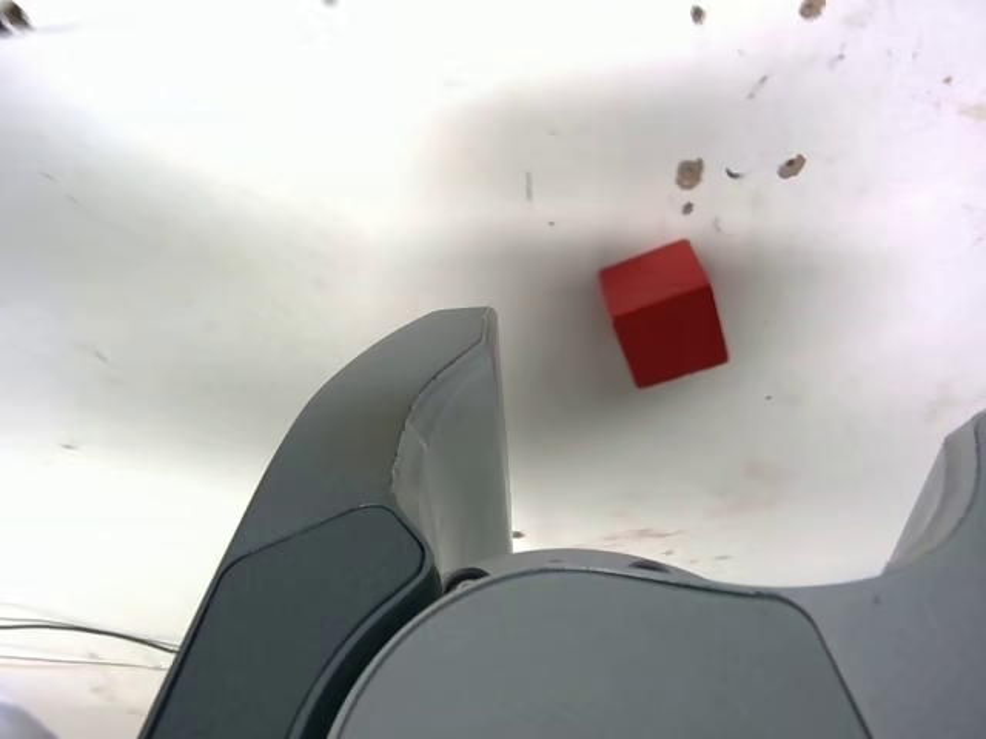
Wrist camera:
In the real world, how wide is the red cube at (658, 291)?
Around 3.9 cm across.
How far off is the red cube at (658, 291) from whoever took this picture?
About 23.3 cm.
